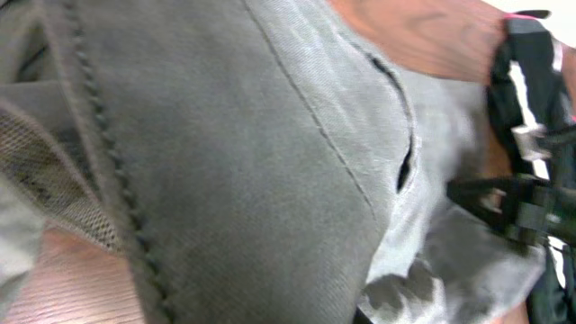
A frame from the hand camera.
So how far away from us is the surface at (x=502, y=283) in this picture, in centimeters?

29.2 cm

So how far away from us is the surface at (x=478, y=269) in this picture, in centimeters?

30.3 cm

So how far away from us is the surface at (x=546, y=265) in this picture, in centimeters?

51.8 cm

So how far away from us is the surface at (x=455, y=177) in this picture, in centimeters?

41.1 cm

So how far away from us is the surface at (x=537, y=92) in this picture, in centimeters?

54.5 cm

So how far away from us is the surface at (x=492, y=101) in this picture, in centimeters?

48.6 cm

